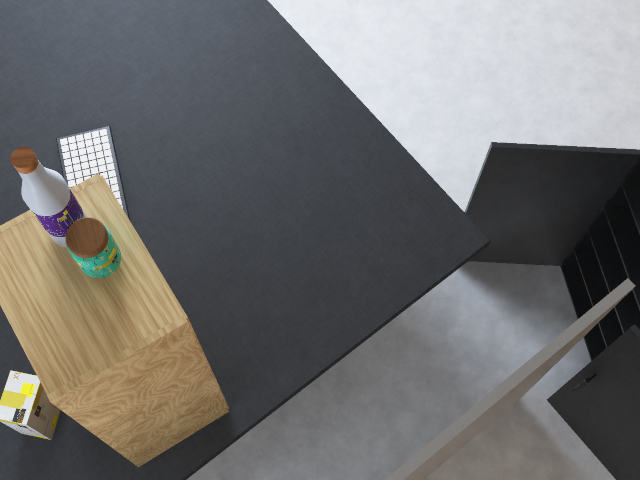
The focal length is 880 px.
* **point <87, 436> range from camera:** 1.9 metres.
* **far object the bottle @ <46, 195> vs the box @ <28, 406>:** The box.
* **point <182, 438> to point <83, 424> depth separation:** 0.5 metres.
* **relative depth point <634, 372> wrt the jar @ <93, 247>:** 0.8 metres.
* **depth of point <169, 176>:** 2.1 metres.
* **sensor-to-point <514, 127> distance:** 2.9 metres.
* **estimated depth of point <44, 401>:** 1.8 metres.
